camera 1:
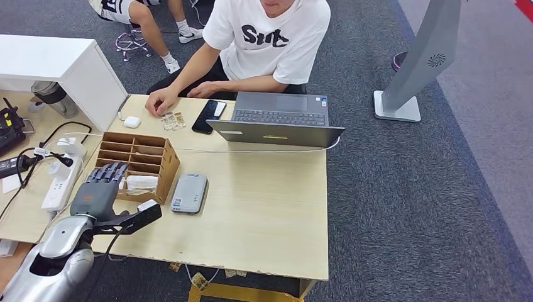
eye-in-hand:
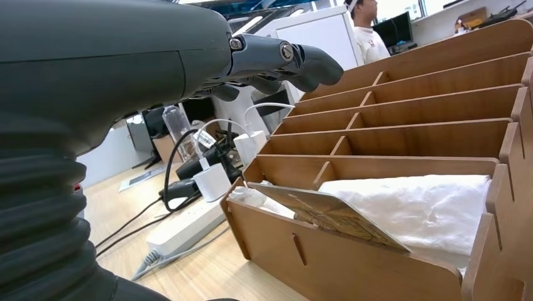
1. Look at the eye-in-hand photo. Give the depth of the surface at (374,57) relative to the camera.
around 128.2cm
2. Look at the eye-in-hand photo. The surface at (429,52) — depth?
around 18.5cm
